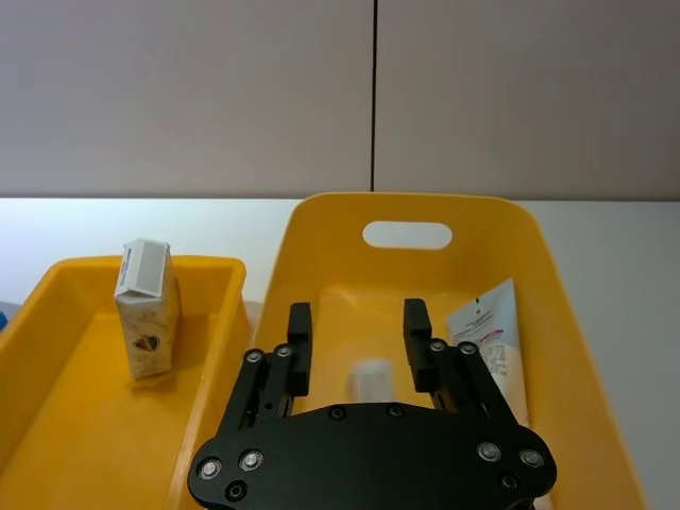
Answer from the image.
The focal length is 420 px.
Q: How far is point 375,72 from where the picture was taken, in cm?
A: 43.6
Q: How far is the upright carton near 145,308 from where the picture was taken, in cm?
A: 30.4
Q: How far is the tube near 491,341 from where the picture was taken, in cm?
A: 33.8
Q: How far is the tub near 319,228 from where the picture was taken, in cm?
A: 37.9
